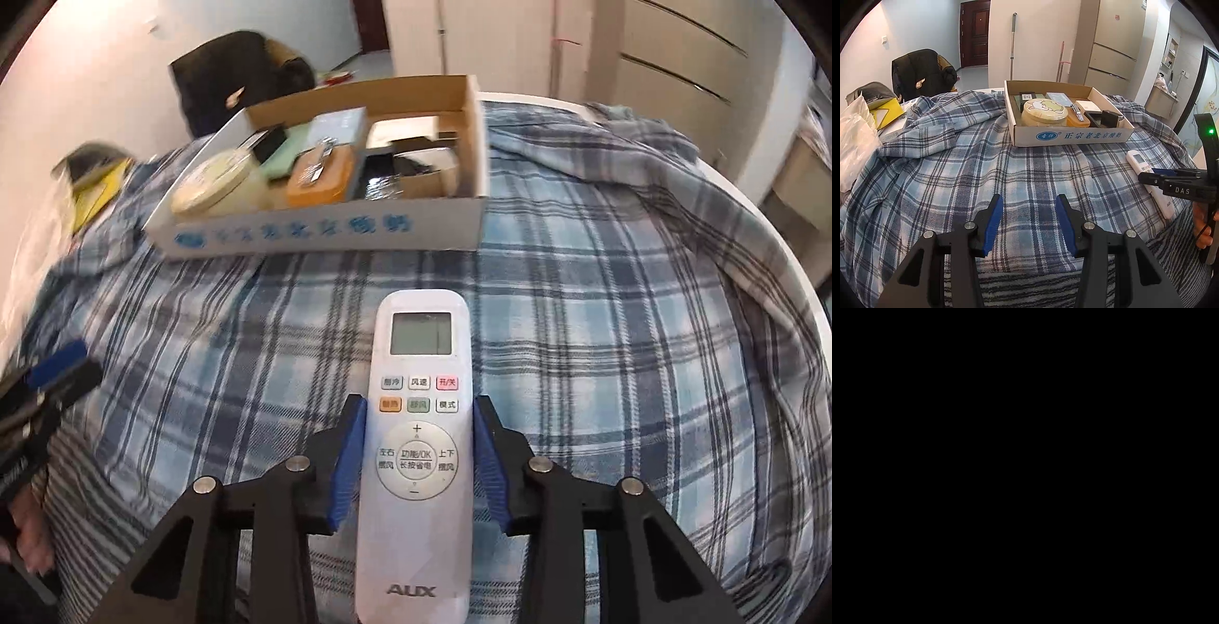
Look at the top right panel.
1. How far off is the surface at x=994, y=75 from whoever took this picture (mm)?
Depth: 1424 mm.
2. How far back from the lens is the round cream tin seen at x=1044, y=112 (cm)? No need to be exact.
20 cm or so.
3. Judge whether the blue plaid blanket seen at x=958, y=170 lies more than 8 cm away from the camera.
Yes.
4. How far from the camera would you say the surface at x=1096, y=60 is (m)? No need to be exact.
0.95 m from the camera.
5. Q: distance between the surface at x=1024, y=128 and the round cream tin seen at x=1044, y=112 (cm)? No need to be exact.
Best guess: 4 cm.
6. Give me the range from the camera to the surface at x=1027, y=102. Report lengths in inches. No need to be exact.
8 in from the camera.
